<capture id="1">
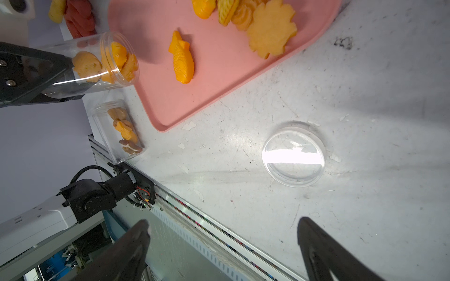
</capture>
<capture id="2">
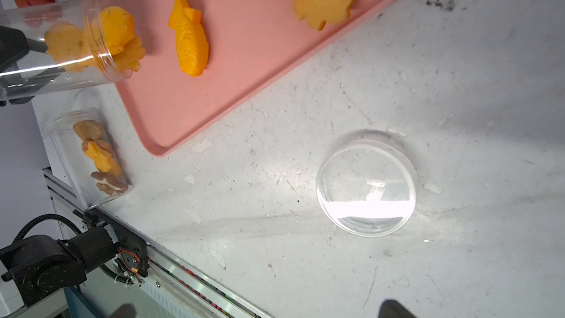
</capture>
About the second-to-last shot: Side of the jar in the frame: left.
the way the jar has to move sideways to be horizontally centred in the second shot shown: right.
